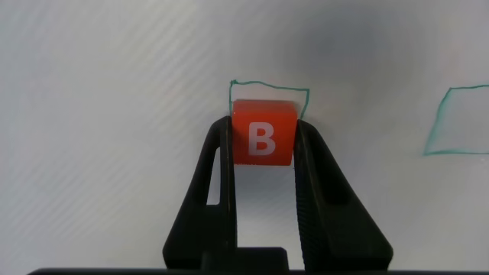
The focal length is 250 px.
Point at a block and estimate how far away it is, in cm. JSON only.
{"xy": [263, 121], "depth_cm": 11.3}
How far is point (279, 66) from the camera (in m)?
0.120
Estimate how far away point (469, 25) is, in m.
0.110
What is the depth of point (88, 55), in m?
0.119
